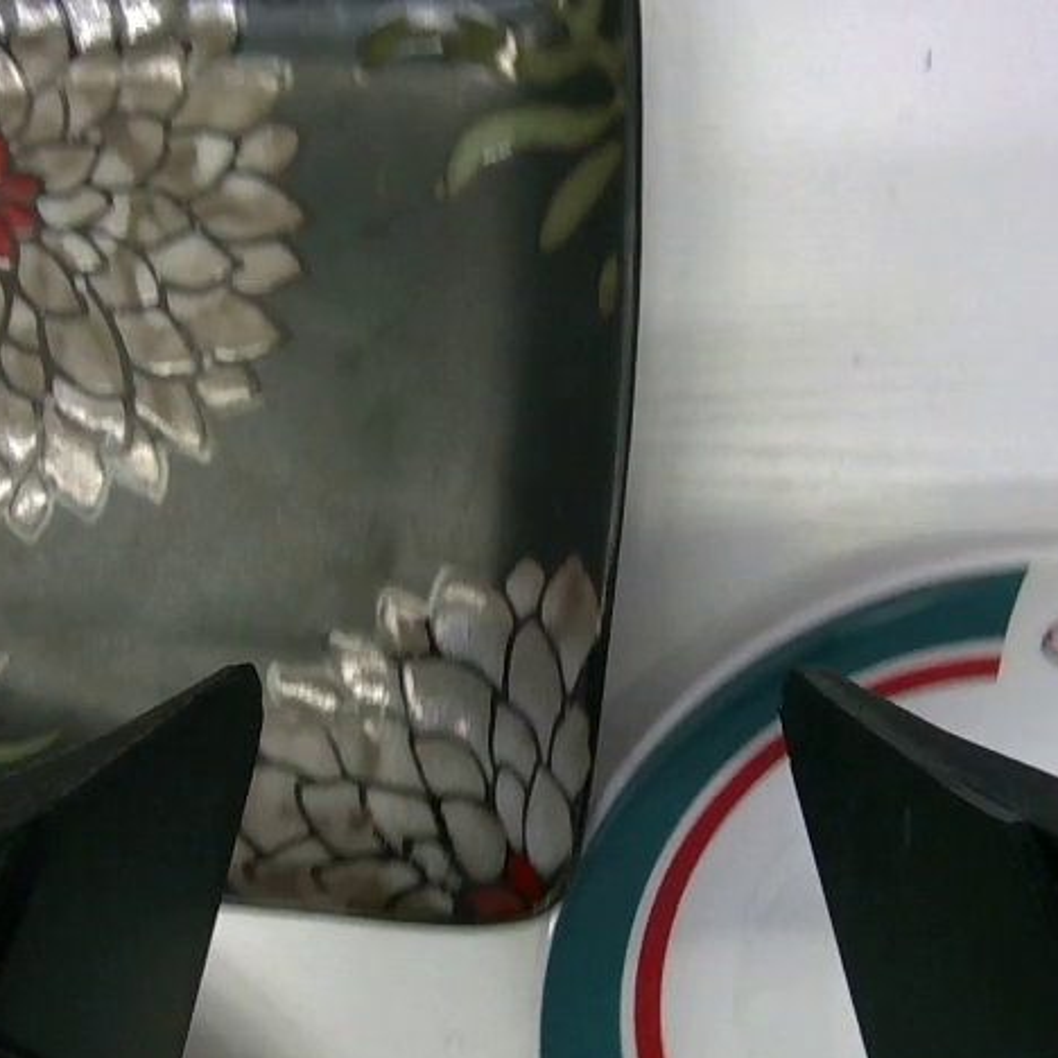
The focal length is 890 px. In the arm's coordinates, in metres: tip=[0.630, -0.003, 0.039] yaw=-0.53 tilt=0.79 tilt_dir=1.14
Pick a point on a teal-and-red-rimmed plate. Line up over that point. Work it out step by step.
Teal-and-red-rimmed plate: at (731, 907)
Going straight down, the gripper lands at: (527, 662)
Error right in the image ≈ 0.040 m
Error up in the image ≈ -0.053 m
Image right, in the arm's axes = (cos(yaw), sin(yaw)) = (cos(-0.53), sin(-0.53)) = (0.863, -0.506)
Image up, in the arm's axes = (-sin(yaw), cos(yaw)) = (0.506, 0.863)
Move = error right × image right + error up × image up = 0.040 × (0.863, -0.506) + (-0.053) × (0.506, 0.863) = (0.008, -0.066) m
New position = tip + move = (0.630, -0.003) + (0.008, -0.066) = (0.638, -0.069) m
Distance to move = √(0.008² + (-0.066)²) = 0.066 m
Lined up already (within 0.02 m)? 0.066 ≥ 0.02, so no
